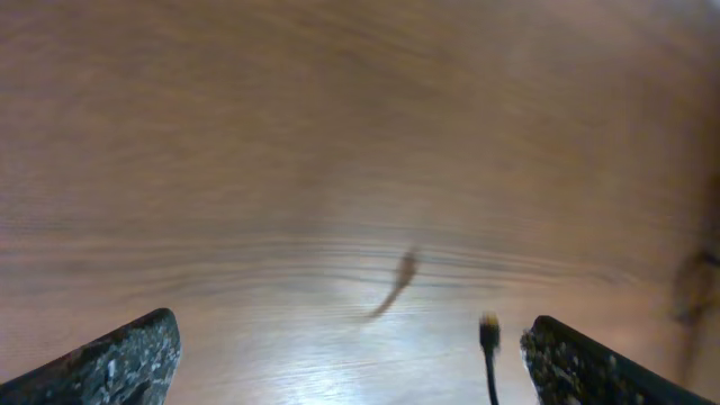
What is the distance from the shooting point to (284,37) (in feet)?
0.739

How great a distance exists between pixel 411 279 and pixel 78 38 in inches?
10.52

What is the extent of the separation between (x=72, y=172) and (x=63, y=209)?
20 millimetres

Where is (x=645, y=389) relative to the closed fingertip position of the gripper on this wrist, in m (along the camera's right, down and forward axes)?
(0.049, -0.002, -0.034)

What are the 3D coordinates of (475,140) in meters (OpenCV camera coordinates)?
(0.101, -0.056, 0.321)

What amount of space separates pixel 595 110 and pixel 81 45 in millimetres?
466

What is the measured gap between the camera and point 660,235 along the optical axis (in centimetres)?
55.2

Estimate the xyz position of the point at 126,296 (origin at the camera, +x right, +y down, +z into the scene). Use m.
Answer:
(-0.132, 0.053, 0.204)

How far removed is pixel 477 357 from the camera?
0.373 m

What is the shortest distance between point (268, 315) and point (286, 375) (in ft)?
0.167

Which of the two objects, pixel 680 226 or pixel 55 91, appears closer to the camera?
pixel 55 91

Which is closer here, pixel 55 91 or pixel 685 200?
pixel 55 91

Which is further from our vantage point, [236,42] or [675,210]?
[675,210]

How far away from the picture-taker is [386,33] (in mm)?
261

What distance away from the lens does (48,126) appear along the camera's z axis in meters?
0.176

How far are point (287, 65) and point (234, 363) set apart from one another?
19.8cm

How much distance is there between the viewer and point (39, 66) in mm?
171

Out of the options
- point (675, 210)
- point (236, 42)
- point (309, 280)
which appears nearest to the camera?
point (236, 42)

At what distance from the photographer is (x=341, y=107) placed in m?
0.253

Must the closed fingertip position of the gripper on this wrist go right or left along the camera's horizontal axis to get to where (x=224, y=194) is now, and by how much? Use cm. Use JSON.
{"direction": "left", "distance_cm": 8.2}

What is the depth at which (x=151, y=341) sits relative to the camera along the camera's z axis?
0.081m

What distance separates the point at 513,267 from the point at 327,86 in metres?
0.268

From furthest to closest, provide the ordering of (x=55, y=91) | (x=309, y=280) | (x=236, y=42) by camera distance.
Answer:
(x=309, y=280)
(x=236, y=42)
(x=55, y=91)

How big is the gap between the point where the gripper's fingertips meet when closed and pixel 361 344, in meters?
0.215

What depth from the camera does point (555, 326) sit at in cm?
8.7

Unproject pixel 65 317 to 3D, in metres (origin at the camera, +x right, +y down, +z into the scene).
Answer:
(-0.156, 0.061, 0.191)

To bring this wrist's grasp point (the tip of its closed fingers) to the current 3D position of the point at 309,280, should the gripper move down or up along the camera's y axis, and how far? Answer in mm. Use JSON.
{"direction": "down", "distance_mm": 22}
